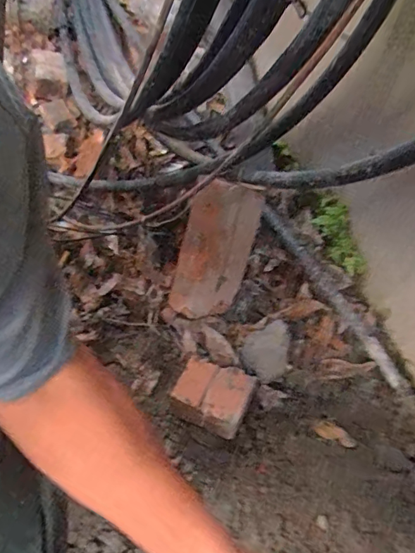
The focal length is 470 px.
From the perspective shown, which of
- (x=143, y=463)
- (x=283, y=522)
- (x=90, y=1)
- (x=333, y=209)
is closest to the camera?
(x=143, y=463)

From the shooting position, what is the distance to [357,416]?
0.694 metres

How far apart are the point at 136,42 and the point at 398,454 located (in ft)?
2.958

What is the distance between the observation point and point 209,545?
1.250 feet

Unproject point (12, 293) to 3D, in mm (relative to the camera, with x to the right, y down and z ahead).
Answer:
(-119, 10, 284)

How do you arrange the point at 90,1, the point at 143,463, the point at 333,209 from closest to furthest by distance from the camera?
1. the point at 143,463
2. the point at 333,209
3. the point at 90,1

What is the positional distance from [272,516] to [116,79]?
794 millimetres

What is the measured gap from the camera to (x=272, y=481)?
2.151 feet

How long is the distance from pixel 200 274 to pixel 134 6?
0.692 m

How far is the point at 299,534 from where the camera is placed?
63.8 cm

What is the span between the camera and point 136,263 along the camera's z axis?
0.799 meters

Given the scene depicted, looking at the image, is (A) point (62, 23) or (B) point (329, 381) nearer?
(B) point (329, 381)

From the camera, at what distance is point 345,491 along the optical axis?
66.6cm

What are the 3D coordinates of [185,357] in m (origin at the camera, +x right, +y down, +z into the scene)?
(-0.033, 0.117, 0.693)

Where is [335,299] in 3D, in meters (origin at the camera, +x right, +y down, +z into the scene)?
(0.192, 0.034, 0.720)

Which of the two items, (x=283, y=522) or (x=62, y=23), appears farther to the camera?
(x=62, y=23)

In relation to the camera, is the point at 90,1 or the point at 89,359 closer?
the point at 89,359

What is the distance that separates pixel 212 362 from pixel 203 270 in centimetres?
13.3

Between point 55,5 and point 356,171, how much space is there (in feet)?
3.135

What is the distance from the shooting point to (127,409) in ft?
1.303

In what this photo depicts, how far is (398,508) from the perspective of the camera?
65.5cm

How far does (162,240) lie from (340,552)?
51.1cm

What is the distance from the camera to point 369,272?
73.4 cm
